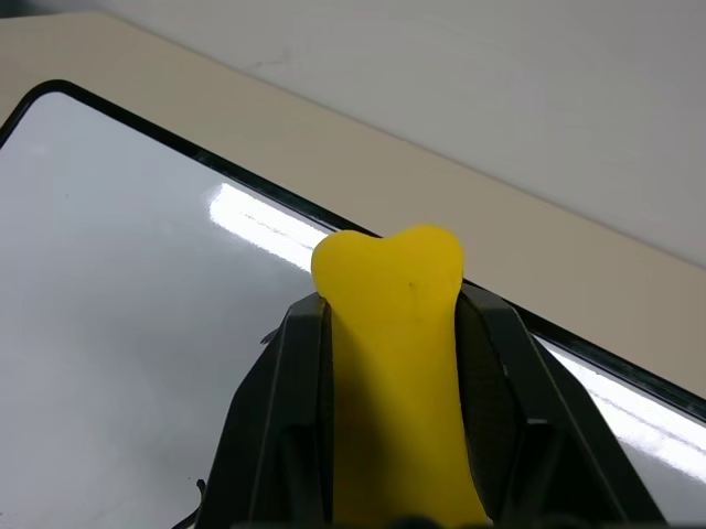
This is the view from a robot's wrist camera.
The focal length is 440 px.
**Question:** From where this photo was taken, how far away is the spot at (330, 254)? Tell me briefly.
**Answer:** Looks like 9.0 centimeters.

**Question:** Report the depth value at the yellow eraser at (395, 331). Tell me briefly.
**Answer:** Estimated at 8.6 centimeters.

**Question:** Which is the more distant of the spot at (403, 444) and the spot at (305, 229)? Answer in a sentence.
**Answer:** The spot at (305, 229) is farther.

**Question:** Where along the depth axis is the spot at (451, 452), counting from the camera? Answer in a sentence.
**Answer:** It's 8.3 centimeters away.

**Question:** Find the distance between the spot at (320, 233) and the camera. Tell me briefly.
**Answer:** About 12.6 centimeters from the camera.

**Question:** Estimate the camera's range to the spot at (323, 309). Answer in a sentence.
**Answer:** Its depth is about 8.4 centimeters.

